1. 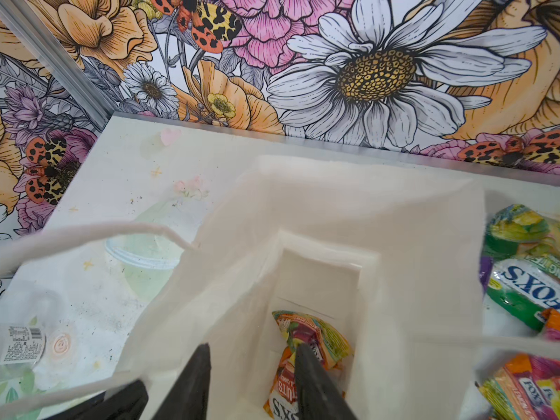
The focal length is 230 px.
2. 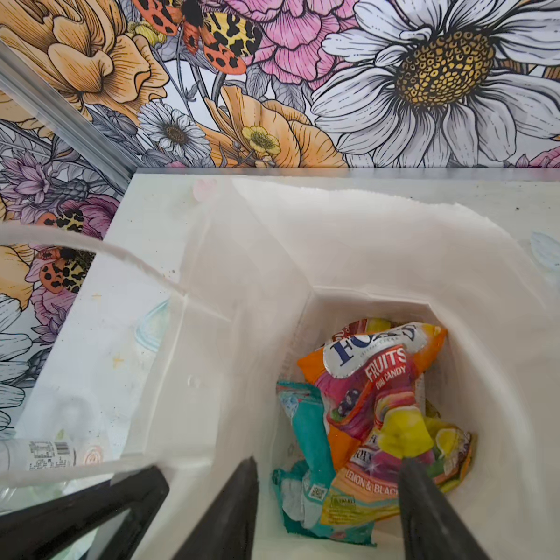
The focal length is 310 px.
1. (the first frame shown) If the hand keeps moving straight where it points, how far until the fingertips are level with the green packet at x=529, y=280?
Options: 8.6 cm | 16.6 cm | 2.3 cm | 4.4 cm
16.6 cm
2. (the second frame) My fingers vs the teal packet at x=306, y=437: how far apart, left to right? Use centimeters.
1.5 cm to the left
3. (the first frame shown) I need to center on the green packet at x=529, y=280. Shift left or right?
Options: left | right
right
